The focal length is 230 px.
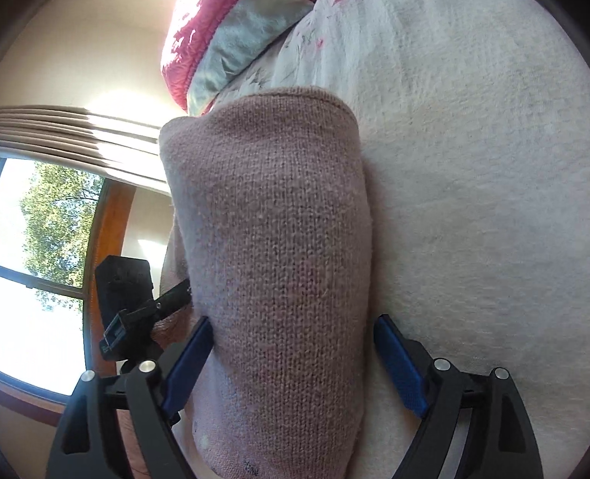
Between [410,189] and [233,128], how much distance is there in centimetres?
9.6

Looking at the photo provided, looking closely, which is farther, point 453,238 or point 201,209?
point 201,209

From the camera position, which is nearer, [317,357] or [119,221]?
[317,357]

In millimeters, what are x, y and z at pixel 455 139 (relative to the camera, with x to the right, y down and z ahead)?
(80, -52, 89)

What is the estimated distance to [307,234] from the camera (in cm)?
9.5

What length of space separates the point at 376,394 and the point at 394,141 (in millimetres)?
141

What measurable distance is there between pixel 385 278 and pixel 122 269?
0.886 feet

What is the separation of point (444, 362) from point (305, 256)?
0.07 metres

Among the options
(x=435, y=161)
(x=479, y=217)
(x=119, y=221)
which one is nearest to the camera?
(x=479, y=217)

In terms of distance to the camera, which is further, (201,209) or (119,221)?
(119,221)

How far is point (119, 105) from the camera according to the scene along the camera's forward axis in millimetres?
812

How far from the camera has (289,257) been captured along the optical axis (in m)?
0.09

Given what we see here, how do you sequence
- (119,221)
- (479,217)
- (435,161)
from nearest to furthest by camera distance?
(479,217), (435,161), (119,221)

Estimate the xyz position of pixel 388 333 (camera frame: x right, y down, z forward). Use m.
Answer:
(0.042, 0.042, 0.092)

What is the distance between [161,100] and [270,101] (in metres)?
1.32

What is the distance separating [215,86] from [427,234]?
22.83 inches

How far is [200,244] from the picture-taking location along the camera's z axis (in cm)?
10.8

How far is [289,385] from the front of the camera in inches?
3.38

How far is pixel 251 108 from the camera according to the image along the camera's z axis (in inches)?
4.12

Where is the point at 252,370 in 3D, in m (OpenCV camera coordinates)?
(-0.018, 0.057, 0.090)

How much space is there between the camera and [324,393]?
87 millimetres

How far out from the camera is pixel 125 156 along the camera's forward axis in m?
0.85

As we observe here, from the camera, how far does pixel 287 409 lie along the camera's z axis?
83mm
